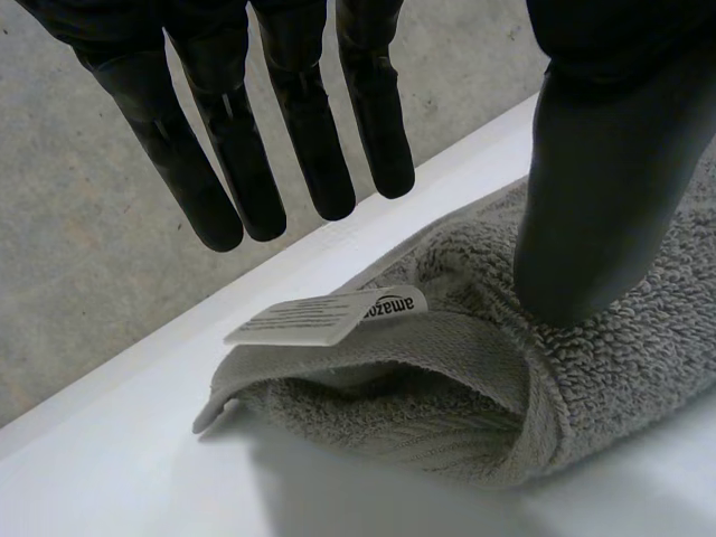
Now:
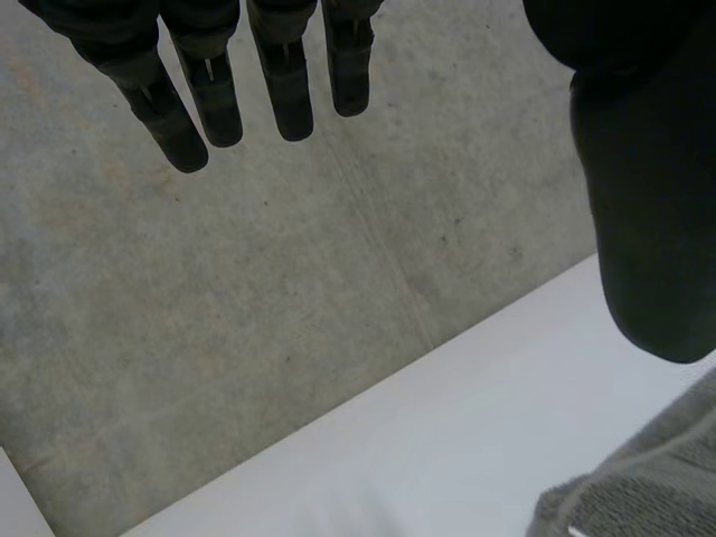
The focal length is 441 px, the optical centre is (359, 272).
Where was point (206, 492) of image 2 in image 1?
[98, 372]
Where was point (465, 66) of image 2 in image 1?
out of view
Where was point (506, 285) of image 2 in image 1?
[420, 142]
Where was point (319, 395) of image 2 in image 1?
[220, 265]
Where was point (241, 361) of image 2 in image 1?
[123, 231]
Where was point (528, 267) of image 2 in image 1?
[444, 122]
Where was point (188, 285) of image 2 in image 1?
[41, 143]
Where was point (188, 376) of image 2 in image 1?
[60, 250]
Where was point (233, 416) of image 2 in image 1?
[122, 292]
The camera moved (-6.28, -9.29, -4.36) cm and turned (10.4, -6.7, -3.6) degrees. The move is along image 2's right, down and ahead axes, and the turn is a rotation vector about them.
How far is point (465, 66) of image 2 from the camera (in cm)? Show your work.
In image 1: out of view, so can't triangulate
Depth ≈ 74.0 cm
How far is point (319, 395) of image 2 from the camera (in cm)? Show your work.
In image 1: (220, 265)
Lens distortion: small
With the camera's turn undone = (220, 265) rotated by (-10.4, 6.7, 3.6) degrees = (272, 338)
Parallax in y = 338 − 395 = -57 px
Pixels from centre = 338 − 272 = 66 px
Depth = (focal length × move down − pixels from centre × move ahead) ÷ parallax = (441 × (-9.29) − 66 × (-4.36)) ÷ (-57) = (-4096.89 − (-287.76)) ÷ (-57) = -3809.13 ÷ (-57) = 66.8 cm
